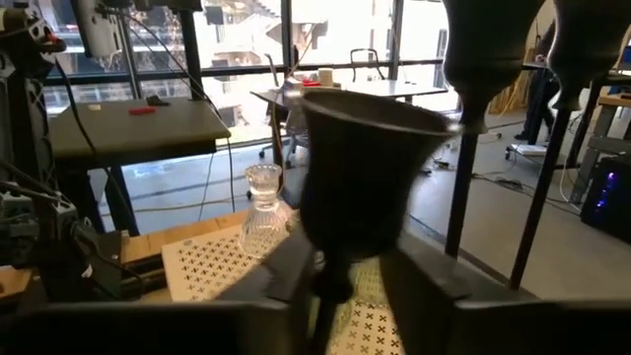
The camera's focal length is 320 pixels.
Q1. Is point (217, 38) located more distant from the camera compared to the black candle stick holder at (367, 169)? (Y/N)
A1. Y

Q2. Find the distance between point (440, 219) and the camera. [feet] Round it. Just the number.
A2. 8

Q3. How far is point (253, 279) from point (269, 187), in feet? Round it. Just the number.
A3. 1

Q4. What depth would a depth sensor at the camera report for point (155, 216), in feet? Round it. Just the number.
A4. 8

